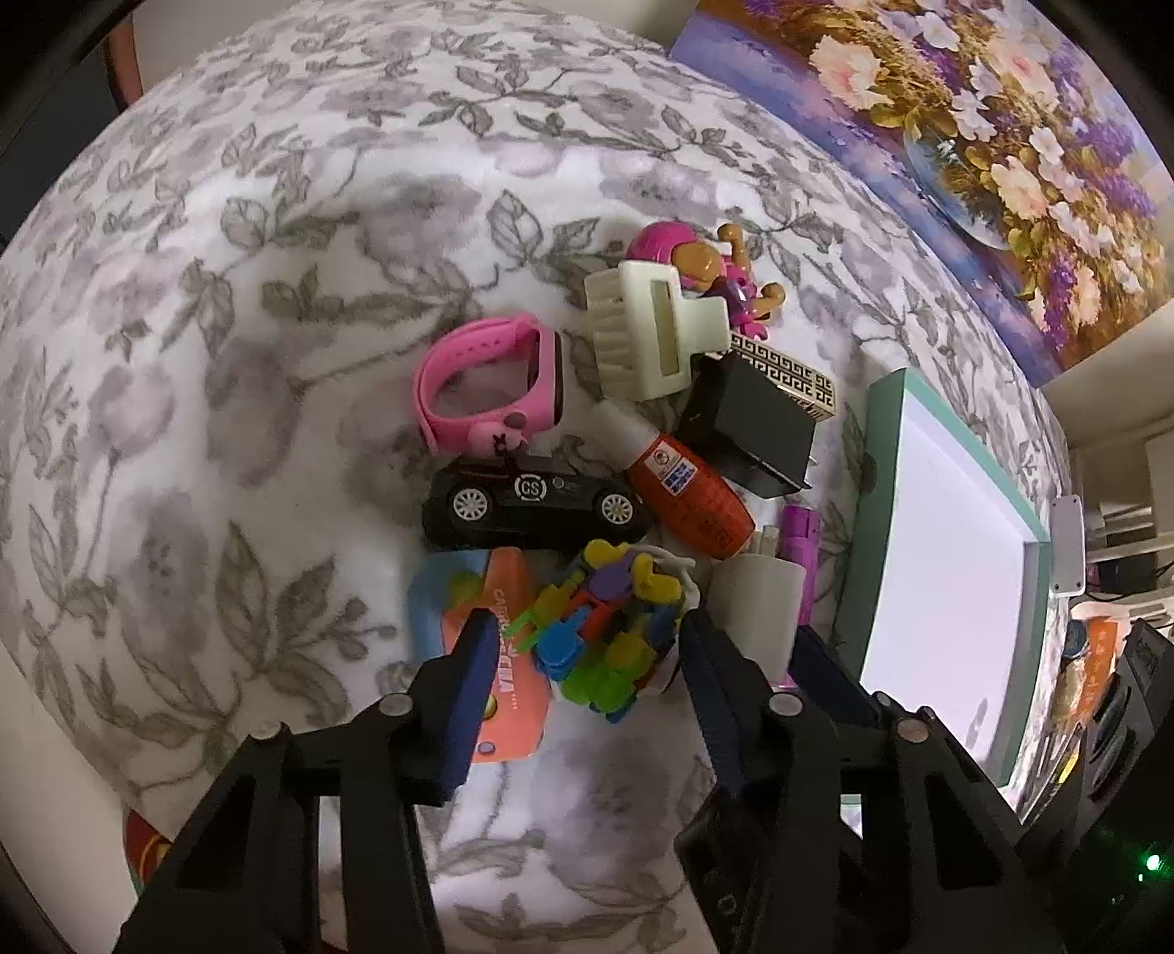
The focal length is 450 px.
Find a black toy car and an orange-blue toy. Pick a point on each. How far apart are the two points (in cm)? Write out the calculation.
Black toy car: pixel (527, 501), depth ≈ 13.2 cm
Orange-blue toy: pixel (596, 630), depth ≈ 11.6 cm
Offset in the image plane ≈ 3.9 cm
Depth offset = 13.2 − 11.6 = 1.6 cm
Total distance = √(offset in the image plane² + depth offset²) = √(3.9² + 1.6²) = 4.2 cm
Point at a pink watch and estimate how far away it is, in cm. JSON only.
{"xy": [491, 339], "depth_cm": 15.7}
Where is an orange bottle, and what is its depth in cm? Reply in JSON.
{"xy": [690, 498], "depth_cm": 16.1}
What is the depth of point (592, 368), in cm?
18.0
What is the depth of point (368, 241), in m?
0.16
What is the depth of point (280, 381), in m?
0.14
